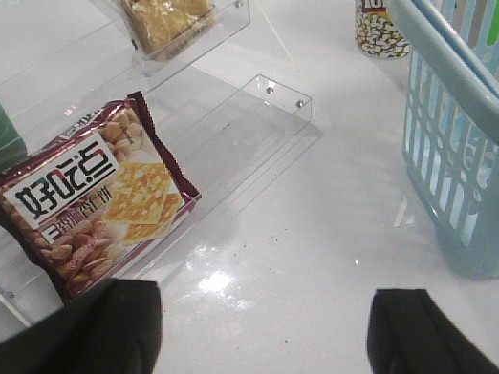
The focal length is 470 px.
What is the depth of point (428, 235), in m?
0.424
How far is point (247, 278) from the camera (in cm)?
41.0
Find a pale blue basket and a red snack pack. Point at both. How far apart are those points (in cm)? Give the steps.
Pale blue basket: pixel (489, 133), depth ≈ 25.8 cm
Red snack pack: pixel (104, 191), depth ≈ 37.2 cm
Gap in the image plane ≈ 25.3 cm
Depth gap = 37.2 - 25.8 = 11.4 cm
Straight-line distance = √(gap in the image plane² + depth gap²) = √(25.3² + 11.4²) = 27.7 cm
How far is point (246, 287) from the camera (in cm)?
40.5
